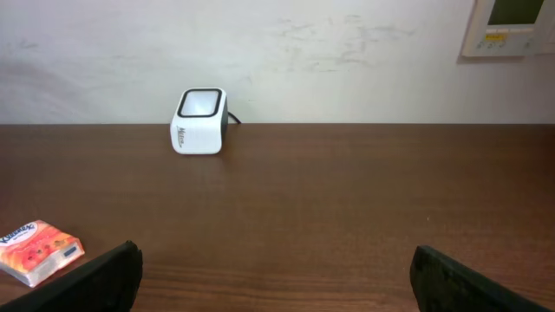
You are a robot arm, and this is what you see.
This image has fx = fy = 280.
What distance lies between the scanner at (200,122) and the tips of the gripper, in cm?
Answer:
42.2 centimeters.
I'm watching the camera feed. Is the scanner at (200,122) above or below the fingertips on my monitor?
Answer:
Above.
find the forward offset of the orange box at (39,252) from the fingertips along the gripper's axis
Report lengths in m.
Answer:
0.143 meters.
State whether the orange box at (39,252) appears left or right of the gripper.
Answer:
Left.
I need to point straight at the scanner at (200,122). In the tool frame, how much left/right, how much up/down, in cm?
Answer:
13.1 centimeters to the left and 8.0 centimeters down.
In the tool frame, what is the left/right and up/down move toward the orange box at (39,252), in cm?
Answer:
24.1 centimeters to the left and 13.7 centimeters down.
